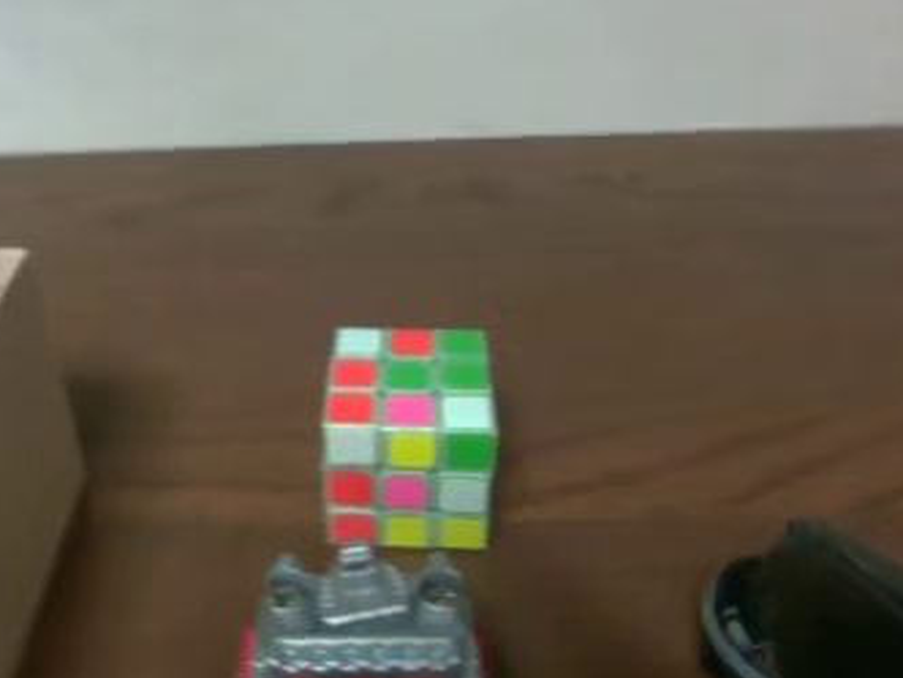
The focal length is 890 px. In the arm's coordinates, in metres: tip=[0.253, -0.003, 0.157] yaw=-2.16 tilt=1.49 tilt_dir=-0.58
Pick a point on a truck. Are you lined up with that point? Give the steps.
Truck: pixel (373, 660)
Spot straight below the gripper: below the image
Gap right in the image ≈ -0.001 m
Gap up in the image ≈ 0.068 m
Image right, in the arm's axes = (cos(yaw), sin(yaw)) = (cos(-2.16), sin(-2.16)) = (-0.556, -0.831)
Image up, in the arm's axes = (-sin(yaw), cos(yaw)) = (0.831, -0.556)
Move = gap right · image right + gap up · image up = -0.001 · (-0.556, -0.831) + 0.068 · (0.831, -0.556) = (0.057, -0.037) m
Goal = tip + move = (0.253, -0.003) + (0.057, -0.037) = (0.310, -0.040) m
Length of the move = √(0.057² + (-0.037)²) = 0.068 m
Lined up (within 0.02 m)? 0.068 ≥ 0.02, so no
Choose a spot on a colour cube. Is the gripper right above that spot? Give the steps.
Colour cube: pixel (409, 437)
Spot straight below the gripper: below the image
Gap right in the image ≈ 0.012 m
Gap up in the image ≈ 0.155 m
Image right, in the arm's axes = (cos(yaw), sin(yaw)) = (cos(-2.16), sin(-2.16)) = (-0.556, -0.831)
Image up, in the arm's axes = (-sin(yaw), cos(yaw)) = (0.831, -0.556)
Move = gap right · image right + gap up · image up = 0.012 · (-0.556, -0.831) + 0.155 · (0.831, -0.556) = (0.122, -0.096) m
Goal = tip + move = (0.253, -0.003) + (0.122, -0.096) = (0.375, -0.099) m
Length of the move = √(0.122² + (-0.096)²) = 0.155 m
Lined up (within 0.02 m)? 0.155 ≥ 0.02, so no
